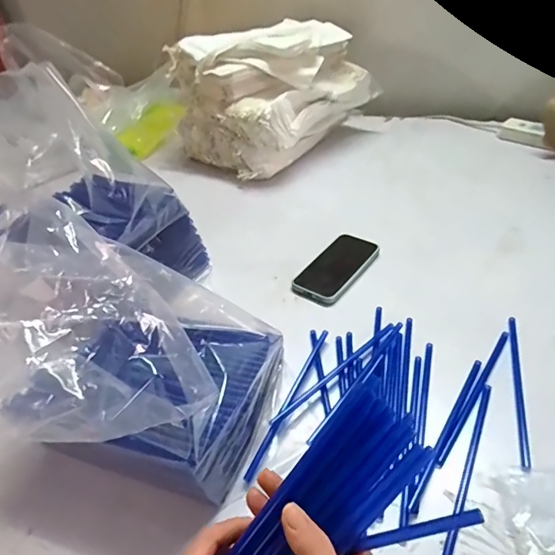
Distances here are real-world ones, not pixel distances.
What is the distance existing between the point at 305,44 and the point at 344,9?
476 mm

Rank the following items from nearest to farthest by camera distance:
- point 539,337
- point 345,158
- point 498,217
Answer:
1. point 539,337
2. point 498,217
3. point 345,158

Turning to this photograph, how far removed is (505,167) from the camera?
37.48 inches

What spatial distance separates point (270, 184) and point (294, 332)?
17.57 inches

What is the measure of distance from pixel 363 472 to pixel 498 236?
0.595 meters

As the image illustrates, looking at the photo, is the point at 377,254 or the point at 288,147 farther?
the point at 288,147

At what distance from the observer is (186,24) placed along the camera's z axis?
51.70 inches

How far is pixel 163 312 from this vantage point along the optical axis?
440mm

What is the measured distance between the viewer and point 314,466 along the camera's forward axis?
0.316 metres

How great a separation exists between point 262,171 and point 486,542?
759mm

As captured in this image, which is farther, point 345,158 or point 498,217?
point 345,158

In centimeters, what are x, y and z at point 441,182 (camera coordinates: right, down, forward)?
(33.9, -19.6, 92.2)

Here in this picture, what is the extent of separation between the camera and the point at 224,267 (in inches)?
29.80

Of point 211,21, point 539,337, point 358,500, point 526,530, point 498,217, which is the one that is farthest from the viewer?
point 211,21

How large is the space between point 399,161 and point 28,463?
865 mm

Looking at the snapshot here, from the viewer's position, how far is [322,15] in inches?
49.97

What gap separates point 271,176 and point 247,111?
0.144m

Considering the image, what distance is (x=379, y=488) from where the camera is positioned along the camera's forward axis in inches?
12.28

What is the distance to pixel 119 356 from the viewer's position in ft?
1.196

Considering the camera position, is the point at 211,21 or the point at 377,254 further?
the point at 211,21

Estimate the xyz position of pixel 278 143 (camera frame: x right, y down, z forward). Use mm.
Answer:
(2, -273, 909)

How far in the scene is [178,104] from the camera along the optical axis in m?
1.068

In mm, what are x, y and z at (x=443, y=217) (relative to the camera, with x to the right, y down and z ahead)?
(304, -109, 817)
